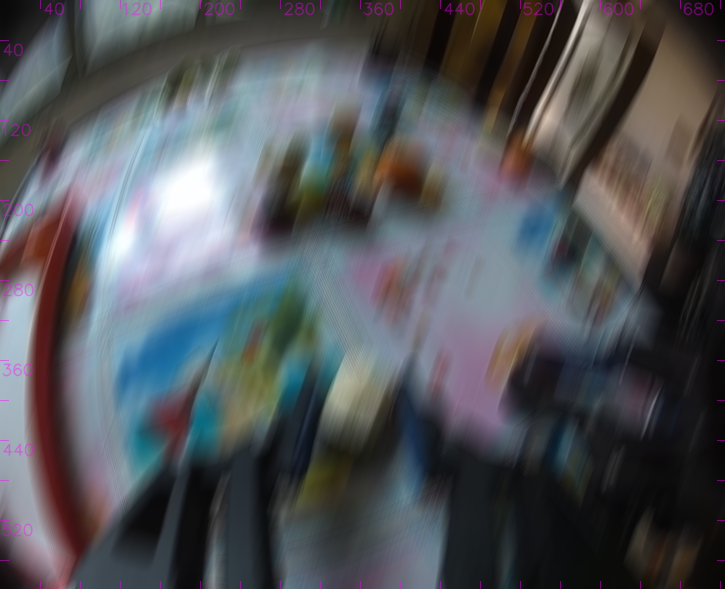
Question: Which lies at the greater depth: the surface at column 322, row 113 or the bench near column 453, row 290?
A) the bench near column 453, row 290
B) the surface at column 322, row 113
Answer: B) the surface at column 322, row 113

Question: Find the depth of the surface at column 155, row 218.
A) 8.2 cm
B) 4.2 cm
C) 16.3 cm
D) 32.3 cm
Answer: C) 16.3 cm

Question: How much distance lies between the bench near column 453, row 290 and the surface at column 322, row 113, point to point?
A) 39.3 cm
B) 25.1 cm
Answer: B) 25.1 cm

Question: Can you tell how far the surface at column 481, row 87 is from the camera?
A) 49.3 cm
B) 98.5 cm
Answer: B) 98.5 cm

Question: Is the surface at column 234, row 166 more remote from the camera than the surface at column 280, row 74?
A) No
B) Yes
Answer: A) No

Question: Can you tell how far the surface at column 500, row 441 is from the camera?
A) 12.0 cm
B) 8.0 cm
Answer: A) 12.0 cm

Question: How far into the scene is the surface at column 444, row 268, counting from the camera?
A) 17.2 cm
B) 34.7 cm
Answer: A) 17.2 cm

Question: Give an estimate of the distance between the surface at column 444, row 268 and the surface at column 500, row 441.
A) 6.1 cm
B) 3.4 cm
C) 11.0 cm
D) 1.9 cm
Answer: C) 11.0 cm

